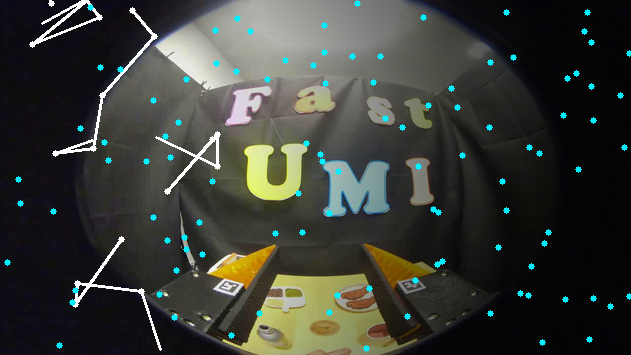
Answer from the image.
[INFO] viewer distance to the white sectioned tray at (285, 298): 0.47 metres
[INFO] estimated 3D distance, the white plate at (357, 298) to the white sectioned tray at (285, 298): 0.28 metres
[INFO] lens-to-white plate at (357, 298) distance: 0.46 metres
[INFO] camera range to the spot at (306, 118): 0.79 metres
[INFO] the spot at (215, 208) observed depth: 0.72 metres
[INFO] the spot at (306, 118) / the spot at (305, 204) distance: 0.51 metres
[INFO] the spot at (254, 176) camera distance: 0.74 metres
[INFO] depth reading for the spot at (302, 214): 0.74 metres
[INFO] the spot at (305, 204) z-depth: 0.74 metres
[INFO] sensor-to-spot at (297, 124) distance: 0.78 metres
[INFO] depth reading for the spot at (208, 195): 0.73 metres
